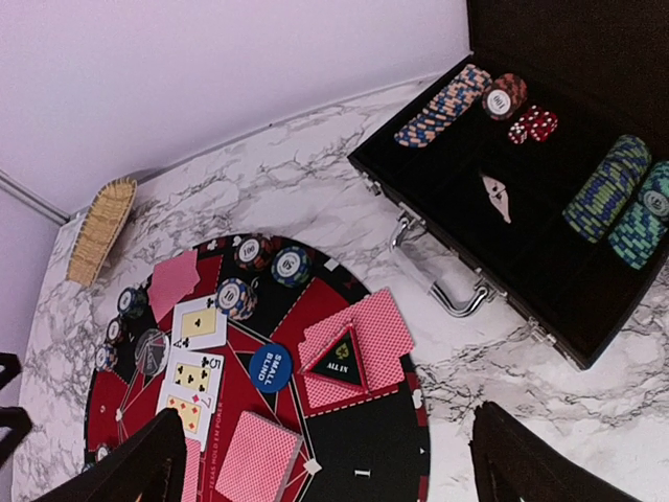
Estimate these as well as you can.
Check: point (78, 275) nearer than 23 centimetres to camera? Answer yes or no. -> No.
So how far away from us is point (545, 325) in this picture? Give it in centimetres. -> 21.9 centimetres, roughly.
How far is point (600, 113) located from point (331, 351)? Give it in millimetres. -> approx 346 millimetres
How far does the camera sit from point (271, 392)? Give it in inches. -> Roughly 12.6 inches from the viewpoint.
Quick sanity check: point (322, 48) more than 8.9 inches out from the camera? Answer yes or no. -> Yes.
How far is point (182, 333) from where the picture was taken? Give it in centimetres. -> The camera is 40.0 centimetres from point (182, 333).
